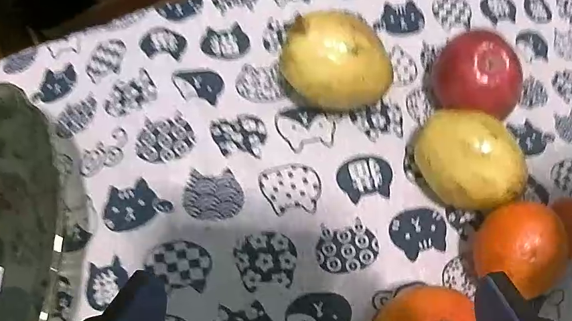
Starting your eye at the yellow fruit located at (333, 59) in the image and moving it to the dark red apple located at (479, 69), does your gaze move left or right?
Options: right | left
right
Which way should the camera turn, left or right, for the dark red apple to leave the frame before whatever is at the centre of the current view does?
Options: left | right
left
